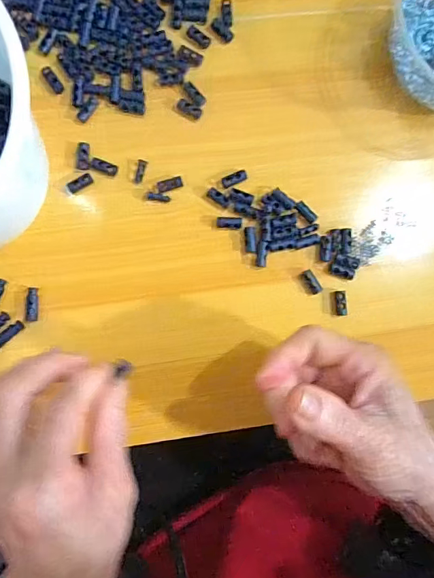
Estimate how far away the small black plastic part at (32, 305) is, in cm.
30.1
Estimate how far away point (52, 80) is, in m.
0.309
